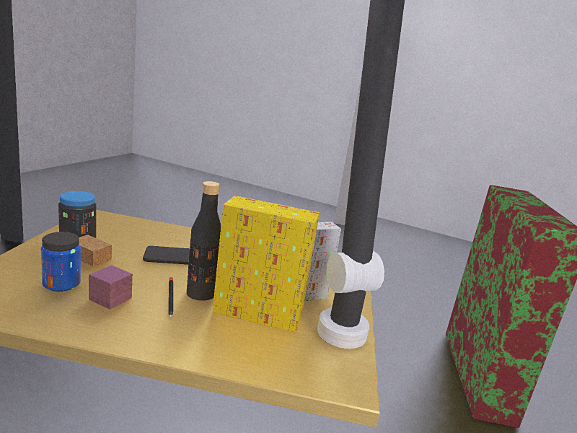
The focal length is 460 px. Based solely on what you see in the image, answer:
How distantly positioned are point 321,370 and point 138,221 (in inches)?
27.87

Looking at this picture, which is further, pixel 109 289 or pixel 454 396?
pixel 454 396

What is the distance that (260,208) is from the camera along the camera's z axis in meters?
0.803

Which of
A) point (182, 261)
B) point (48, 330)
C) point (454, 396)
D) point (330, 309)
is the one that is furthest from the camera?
point (454, 396)

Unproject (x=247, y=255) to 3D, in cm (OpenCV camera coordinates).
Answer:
(-7.3, 6.9, 81.8)

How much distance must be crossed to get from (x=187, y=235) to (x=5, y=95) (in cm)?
166.6

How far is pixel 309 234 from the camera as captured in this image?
783mm

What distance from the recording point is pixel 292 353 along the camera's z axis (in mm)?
783

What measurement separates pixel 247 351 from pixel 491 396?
1.269 meters

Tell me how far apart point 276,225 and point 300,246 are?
0.180 ft

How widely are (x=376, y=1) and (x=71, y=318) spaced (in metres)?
0.723

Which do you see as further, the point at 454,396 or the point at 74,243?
the point at 454,396

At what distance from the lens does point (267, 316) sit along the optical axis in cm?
84.7

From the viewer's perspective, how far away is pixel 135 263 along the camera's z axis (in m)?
1.009

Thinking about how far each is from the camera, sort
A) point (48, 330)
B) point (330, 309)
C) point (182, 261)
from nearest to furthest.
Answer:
point (48, 330) < point (330, 309) < point (182, 261)

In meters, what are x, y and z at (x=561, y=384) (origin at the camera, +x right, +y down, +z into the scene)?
(1.180, 0.725, 1.985)

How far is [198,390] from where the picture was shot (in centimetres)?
163.8

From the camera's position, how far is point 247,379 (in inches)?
27.75

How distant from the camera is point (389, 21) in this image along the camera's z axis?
708mm

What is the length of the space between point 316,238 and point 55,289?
50.0cm

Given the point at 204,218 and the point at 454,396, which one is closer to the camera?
the point at 204,218

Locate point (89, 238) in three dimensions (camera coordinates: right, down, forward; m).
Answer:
(-0.438, 0.049, 1.013)

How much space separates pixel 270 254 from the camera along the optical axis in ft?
2.654
